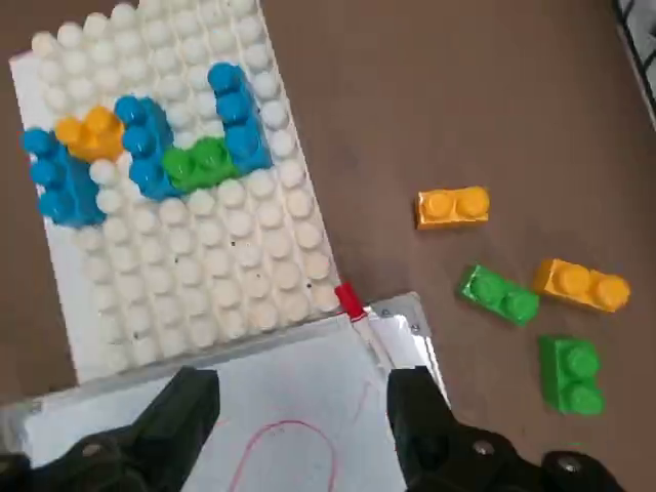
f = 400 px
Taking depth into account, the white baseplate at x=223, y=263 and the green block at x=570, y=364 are 12.7 inches apart.
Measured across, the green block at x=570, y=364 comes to 2.0 inches.
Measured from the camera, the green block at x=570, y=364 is 13.2 inches away.
